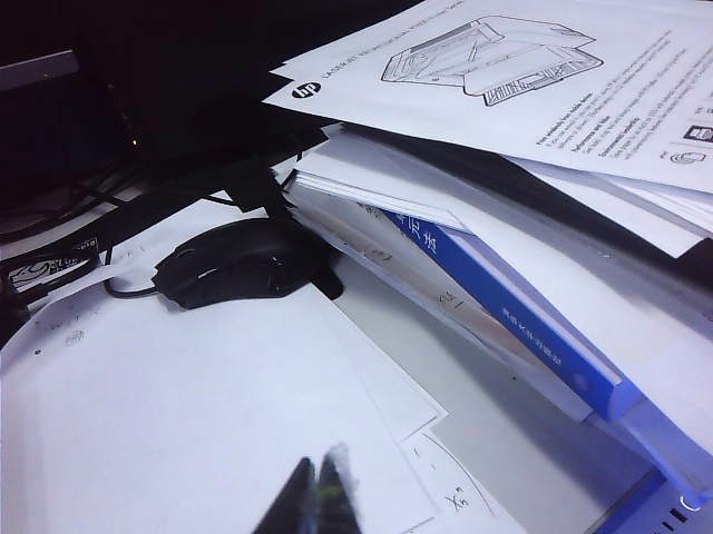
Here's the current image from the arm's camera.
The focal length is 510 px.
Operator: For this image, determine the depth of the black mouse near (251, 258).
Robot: Looks like 33.7 cm.
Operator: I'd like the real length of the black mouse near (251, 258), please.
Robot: Roughly 11.4 cm at its longest.
